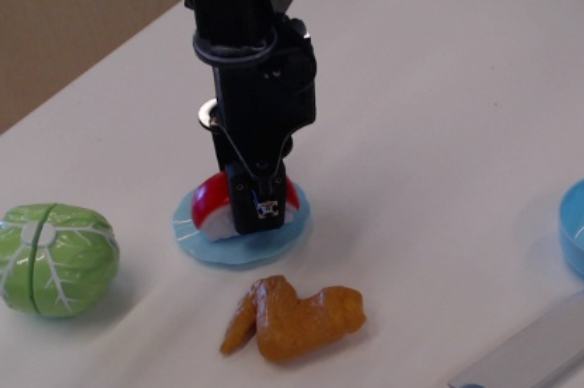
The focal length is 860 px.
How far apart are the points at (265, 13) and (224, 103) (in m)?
0.049
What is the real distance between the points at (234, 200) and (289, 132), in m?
0.046
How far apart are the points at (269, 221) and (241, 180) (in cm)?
4.4
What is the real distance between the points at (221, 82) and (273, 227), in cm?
9.5
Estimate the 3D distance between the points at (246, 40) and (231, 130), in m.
0.052
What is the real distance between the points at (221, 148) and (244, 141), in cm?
5.5
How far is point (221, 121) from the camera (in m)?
0.438
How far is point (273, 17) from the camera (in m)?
0.395
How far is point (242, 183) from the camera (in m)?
0.435
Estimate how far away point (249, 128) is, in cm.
43.4
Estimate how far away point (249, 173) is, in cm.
41.7
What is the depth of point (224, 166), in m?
0.489
